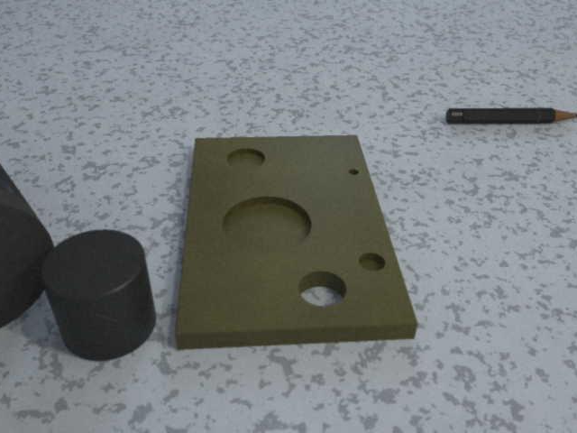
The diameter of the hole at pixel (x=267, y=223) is 4.4 centimeters.
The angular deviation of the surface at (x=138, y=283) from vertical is 0 degrees.
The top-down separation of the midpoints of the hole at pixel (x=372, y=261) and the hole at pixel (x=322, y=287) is 2.9 centimeters.
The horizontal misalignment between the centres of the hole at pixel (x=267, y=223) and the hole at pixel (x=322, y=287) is 5.0 centimeters.
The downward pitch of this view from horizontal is 39 degrees.
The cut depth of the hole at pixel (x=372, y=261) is 0.5 centimeters.
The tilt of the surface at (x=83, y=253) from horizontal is 0 degrees.
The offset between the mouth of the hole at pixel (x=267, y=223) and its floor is 0.5 centimeters.
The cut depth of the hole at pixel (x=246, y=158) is 0.4 centimeters.
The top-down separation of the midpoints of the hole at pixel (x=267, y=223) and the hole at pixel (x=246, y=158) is 5.9 centimeters.
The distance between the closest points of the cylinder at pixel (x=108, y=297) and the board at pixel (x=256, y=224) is 1.0 centimeters.
